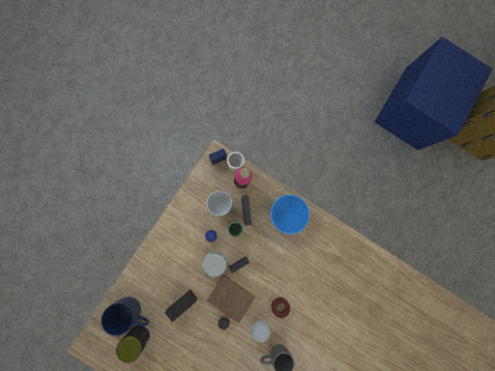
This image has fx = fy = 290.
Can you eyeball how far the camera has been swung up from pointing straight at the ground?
9 degrees
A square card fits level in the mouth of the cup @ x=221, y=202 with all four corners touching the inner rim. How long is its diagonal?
82 millimeters
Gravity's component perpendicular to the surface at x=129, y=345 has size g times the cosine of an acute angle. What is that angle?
0 degrees
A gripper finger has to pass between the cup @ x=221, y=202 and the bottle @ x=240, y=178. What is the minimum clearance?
48 millimeters
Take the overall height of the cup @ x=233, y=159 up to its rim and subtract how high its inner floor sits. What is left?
72 millimeters
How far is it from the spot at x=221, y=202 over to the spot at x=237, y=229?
113 millimeters
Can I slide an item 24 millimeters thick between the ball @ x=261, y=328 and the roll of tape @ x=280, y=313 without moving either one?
yes
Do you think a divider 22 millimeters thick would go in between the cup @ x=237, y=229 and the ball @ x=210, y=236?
yes
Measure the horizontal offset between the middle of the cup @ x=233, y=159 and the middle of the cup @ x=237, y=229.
238 millimeters
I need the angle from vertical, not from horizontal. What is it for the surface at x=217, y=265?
90 degrees
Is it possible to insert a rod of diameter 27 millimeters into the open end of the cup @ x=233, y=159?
yes
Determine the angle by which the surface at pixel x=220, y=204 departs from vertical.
89 degrees
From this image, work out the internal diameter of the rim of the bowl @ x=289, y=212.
130 millimeters
